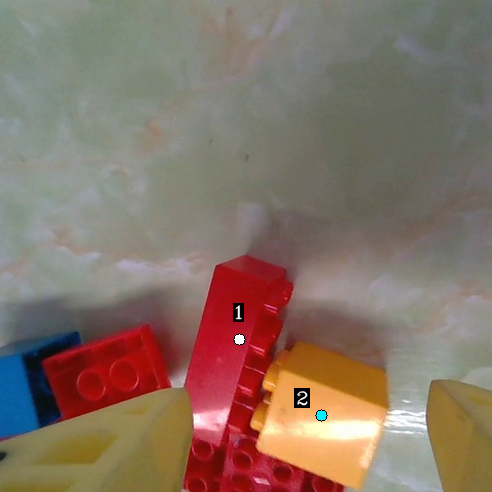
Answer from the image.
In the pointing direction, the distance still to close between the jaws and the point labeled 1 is 1.6 in.
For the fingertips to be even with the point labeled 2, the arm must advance 1.1 in.
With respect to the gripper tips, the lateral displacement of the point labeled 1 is 0.9 in to the left.
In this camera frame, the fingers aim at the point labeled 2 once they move down.
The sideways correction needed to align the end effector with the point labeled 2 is 0.2 in to the right.
